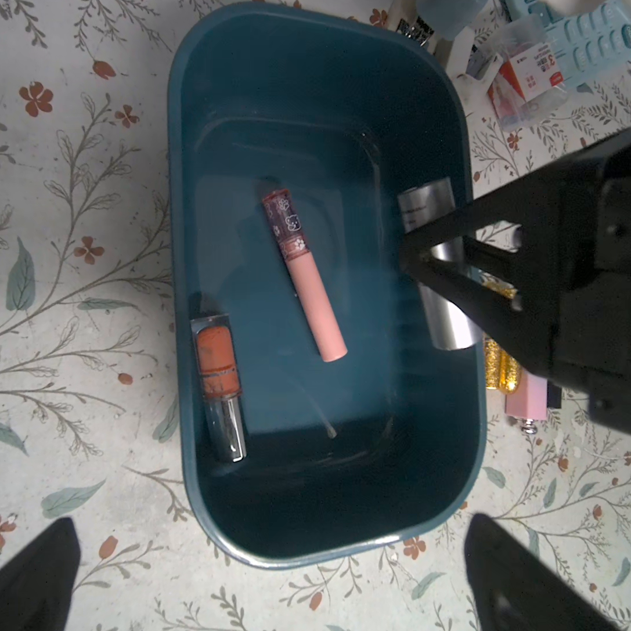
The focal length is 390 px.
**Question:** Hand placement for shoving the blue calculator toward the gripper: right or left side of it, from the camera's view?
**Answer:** right

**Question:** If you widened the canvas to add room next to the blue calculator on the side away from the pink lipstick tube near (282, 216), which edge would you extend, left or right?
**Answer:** right

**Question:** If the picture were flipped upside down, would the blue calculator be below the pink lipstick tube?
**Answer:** yes

